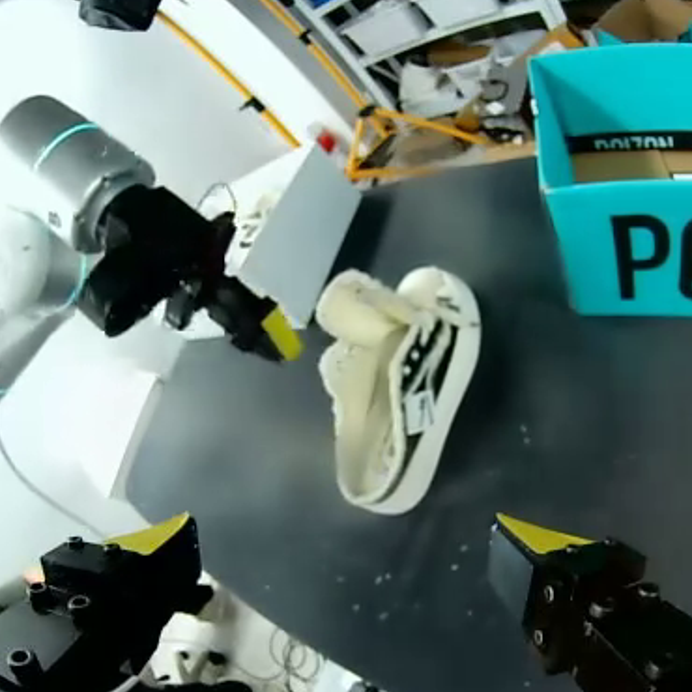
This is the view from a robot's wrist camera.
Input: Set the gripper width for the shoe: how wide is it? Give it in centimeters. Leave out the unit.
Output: 13.3
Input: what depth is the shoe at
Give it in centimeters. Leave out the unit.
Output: 32.6
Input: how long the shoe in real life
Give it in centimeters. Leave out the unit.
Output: 19.7
